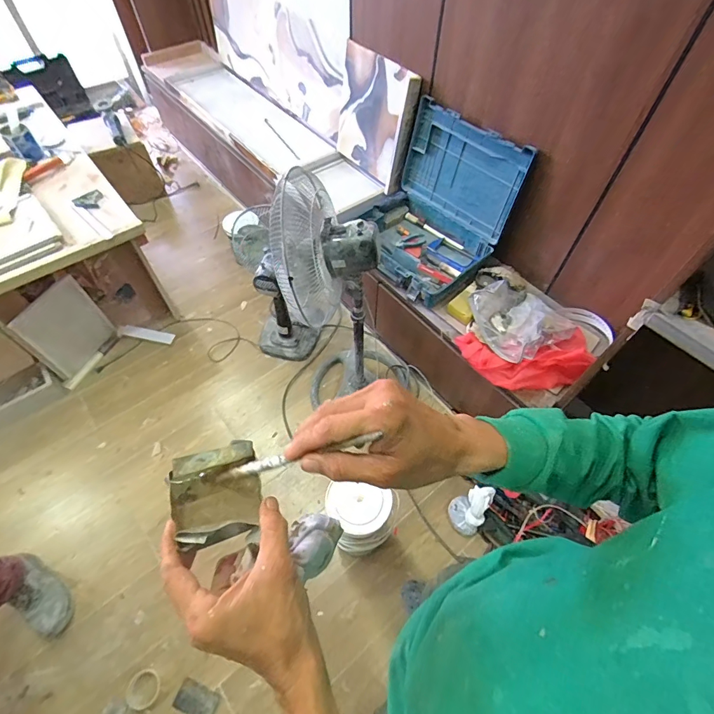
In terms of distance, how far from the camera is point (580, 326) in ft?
4.530

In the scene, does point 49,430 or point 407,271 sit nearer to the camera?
point 407,271

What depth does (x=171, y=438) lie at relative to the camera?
1614 millimetres

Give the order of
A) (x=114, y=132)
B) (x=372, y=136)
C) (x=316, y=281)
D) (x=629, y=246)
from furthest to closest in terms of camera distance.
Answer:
(x=114, y=132)
(x=372, y=136)
(x=629, y=246)
(x=316, y=281)

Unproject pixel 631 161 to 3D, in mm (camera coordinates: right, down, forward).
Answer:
(722, -513, 1040)

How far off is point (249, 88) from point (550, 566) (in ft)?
9.052

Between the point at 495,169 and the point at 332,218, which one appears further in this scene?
the point at 495,169

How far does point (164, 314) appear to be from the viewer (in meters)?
1.939

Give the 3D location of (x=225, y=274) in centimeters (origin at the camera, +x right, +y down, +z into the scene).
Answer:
(-70.3, -44.2, 216.2)

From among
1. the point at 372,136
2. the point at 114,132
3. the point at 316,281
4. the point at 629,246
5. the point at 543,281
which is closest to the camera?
the point at 316,281

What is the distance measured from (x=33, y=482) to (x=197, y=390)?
0.658 m

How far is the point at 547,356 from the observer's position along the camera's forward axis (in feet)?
4.288

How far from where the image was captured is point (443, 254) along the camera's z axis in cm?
161.2

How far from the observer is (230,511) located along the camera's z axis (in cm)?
36.2

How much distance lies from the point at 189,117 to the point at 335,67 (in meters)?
1.035

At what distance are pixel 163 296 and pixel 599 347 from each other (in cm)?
186.7

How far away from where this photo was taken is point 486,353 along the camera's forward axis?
1.303m

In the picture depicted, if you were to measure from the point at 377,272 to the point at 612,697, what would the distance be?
144.1cm

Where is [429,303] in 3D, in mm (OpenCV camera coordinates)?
(261, -194, 1438)

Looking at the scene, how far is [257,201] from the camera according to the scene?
2340 mm

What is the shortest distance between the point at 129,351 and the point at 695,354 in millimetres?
2036

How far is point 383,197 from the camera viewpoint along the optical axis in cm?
170.0

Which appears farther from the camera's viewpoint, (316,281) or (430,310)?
(430,310)
